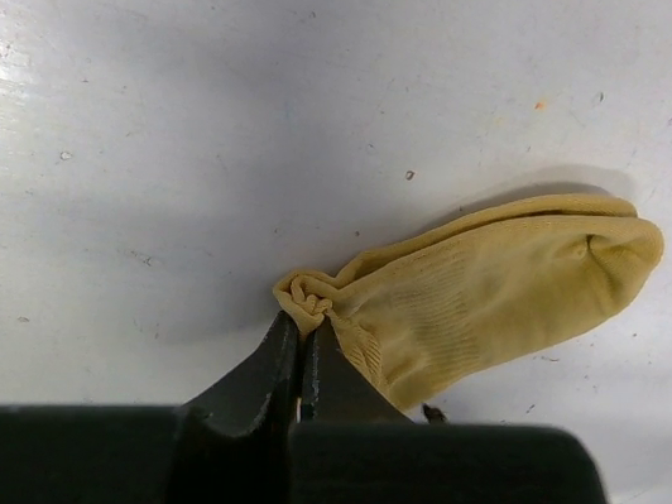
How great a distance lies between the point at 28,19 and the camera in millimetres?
92

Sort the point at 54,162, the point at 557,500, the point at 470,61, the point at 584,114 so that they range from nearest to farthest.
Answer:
the point at 557,500 → the point at 54,162 → the point at 470,61 → the point at 584,114

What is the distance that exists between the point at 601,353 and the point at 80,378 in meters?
0.233

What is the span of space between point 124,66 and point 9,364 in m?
0.089

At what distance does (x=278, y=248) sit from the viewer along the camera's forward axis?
14.2 centimetres

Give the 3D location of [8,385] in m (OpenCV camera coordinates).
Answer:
(-0.094, 0.038, 0.137)

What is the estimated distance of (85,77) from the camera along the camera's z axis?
10.1cm

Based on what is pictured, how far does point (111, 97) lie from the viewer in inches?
4.13

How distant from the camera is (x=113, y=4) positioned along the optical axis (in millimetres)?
95

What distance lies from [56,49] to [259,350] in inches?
2.89

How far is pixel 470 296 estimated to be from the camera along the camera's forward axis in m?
0.175

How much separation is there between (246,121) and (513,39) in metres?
0.073

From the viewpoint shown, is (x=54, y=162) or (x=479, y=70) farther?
(x=479, y=70)

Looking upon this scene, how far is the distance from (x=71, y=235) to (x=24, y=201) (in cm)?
1.3

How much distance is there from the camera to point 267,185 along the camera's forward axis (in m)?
0.130

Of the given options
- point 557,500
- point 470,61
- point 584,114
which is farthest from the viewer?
point 584,114

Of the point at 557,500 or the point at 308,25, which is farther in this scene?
the point at 308,25

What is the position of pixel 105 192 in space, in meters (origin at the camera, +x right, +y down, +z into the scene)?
(-0.055, -0.014, 0.116)

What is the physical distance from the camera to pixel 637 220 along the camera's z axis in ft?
0.559

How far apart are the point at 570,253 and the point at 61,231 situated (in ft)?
0.539

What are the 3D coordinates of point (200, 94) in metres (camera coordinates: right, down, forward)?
(-0.030, -0.035, 0.111)

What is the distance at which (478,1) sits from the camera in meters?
0.121

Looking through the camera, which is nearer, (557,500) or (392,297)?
(557,500)
